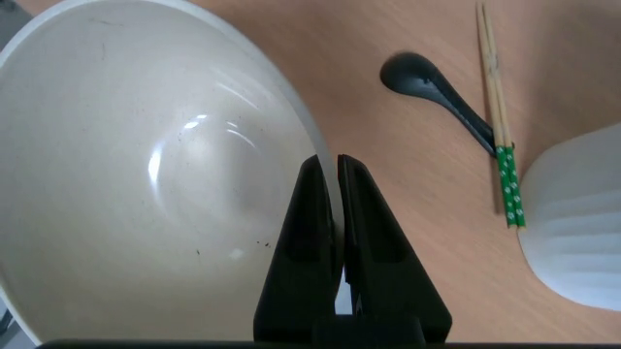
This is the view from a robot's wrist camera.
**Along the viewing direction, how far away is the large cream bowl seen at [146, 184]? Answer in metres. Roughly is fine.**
0.16m

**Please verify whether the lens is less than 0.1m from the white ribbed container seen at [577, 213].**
No

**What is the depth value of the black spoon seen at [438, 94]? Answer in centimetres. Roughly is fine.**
28cm

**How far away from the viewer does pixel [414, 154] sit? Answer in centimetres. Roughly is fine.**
29cm

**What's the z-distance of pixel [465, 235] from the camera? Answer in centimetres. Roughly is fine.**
27cm

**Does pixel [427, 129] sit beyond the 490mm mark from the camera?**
No

